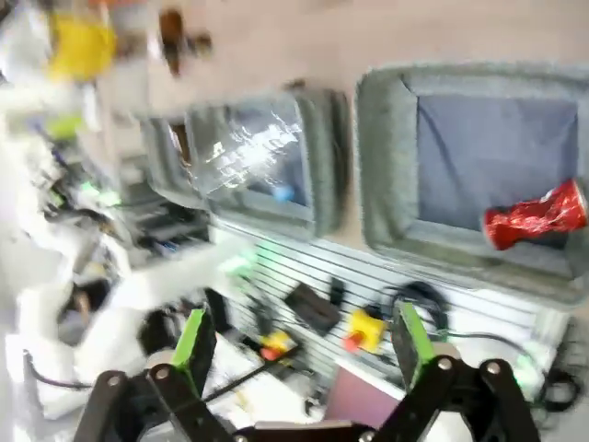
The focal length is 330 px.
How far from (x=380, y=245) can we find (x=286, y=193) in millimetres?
210

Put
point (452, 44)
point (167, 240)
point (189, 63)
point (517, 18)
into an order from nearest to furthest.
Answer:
point (517, 18) → point (452, 44) → point (189, 63) → point (167, 240)

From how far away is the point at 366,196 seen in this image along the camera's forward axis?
0.399 m

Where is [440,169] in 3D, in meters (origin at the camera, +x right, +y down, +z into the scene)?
(0.181, -0.071, 0.381)

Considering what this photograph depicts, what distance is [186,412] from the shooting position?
8.0cm

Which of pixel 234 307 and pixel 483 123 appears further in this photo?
pixel 234 307

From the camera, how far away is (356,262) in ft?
2.380

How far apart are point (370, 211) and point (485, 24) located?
0.273 meters

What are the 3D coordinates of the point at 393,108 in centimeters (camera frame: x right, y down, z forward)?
(12.6, -15.1, 39.2)

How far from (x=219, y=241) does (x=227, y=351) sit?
0.406 meters

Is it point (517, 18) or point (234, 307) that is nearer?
point (517, 18)

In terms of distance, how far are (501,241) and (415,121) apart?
18.1 cm

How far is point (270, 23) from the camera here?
0.514 m

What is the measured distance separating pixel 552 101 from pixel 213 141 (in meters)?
0.583

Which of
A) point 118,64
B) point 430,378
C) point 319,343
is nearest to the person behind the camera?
point 430,378

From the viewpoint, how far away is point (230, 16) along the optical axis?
1.910 ft

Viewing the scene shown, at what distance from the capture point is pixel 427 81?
1.146ft

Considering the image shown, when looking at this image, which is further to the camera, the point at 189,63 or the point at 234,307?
the point at 234,307

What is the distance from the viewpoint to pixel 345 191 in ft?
1.656

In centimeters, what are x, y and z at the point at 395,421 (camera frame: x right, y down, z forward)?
(2.7, 5.2, 7.6)

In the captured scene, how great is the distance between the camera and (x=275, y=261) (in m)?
0.949

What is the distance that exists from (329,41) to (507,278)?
401 millimetres

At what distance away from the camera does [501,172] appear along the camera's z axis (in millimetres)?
324
